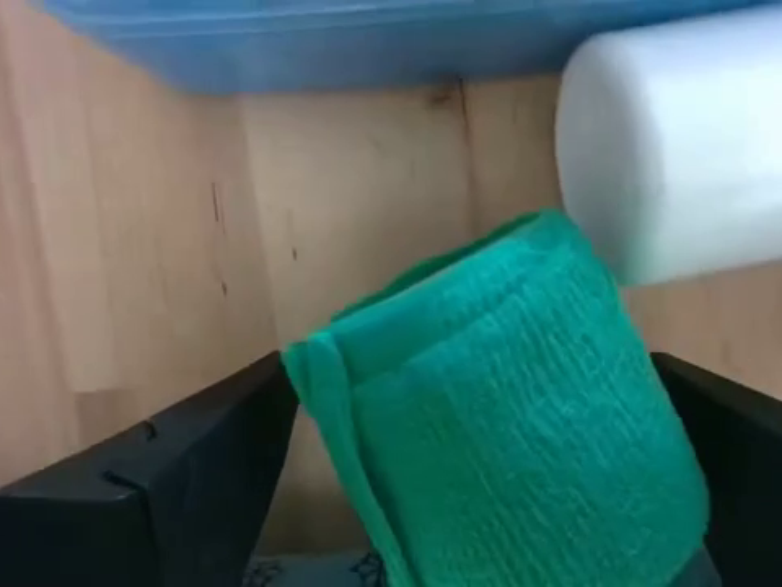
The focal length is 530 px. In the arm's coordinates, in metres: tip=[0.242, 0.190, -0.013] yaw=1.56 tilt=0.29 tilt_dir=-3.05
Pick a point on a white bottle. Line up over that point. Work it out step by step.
White bottle: pixel (712, 83)
Going straight down, the gripper lands at: (483, 383)
Offset right in the picture ≈ 0.029 m
Offset up in the picture ≈ 0.050 m
Picture right, in the arm's axes = (cos(yaw), sin(yaw)) = (cos(1.56), sin(1.56)) = (0.011, 1.000)
Picture up, in the arm's axes = (-sin(yaw), cos(yaw)) = (-1.000, 0.011)
Move = offset right · picture right + offset up · picture up = 0.029 · (0.011, 1.000) + 0.050 · (-1.000, 0.011) = (-0.050, 0.030) m
Target = tip + move = (0.242, 0.190) + (-0.050, 0.030) = (0.192, 0.220) m
Length of the move = √((-0.050)² + 0.030²) = 0.058 m
Already lined up (within 0.02 m)? 0.058 ≥ 0.02, so no
